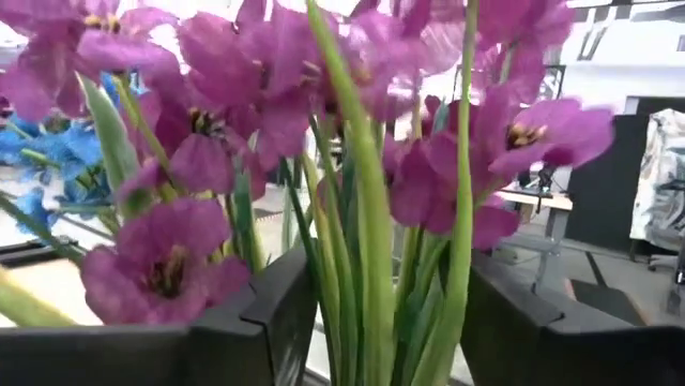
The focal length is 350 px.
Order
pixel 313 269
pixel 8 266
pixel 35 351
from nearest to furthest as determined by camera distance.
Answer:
pixel 35 351
pixel 313 269
pixel 8 266

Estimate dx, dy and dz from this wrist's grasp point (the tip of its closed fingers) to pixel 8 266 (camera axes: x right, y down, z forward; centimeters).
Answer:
(-58.7, 9.9, 47.3)

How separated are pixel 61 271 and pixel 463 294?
730 mm

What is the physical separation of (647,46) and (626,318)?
126.13 inches

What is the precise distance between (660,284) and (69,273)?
4.69 m

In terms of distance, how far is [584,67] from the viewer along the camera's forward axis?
13.947ft

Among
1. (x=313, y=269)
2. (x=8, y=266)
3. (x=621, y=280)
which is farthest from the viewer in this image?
(x=621, y=280)

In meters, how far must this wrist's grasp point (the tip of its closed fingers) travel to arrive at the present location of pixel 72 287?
0.63

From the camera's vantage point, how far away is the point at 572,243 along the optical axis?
4185 mm

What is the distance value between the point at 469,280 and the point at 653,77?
5.27 metres

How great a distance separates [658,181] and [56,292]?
499.0cm

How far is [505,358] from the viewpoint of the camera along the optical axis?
69mm

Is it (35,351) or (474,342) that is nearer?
(35,351)

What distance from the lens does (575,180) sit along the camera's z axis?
411.9 centimetres

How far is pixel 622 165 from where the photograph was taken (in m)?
3.96

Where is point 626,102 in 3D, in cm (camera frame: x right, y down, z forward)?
(322.4, -109.2, 396.9)

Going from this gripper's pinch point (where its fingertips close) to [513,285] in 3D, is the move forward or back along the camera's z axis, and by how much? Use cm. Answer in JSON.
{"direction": "back", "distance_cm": 3.7}

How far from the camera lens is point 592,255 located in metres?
4.19

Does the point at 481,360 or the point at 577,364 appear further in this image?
the point at 481,360

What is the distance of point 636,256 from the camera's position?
12.674ft

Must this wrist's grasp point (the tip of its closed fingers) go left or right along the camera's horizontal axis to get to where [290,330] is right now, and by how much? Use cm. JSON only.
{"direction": "left", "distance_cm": 2.2}

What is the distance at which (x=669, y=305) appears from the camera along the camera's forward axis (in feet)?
9.65

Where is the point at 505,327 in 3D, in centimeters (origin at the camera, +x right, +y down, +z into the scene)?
(3.1, 2.6, 6.8)

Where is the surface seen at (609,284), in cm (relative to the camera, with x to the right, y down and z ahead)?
(251.1, 84.1, 329.5)

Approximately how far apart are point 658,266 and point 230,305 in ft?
16.51

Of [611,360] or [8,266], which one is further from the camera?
[8,266]

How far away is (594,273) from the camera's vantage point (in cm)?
356.6
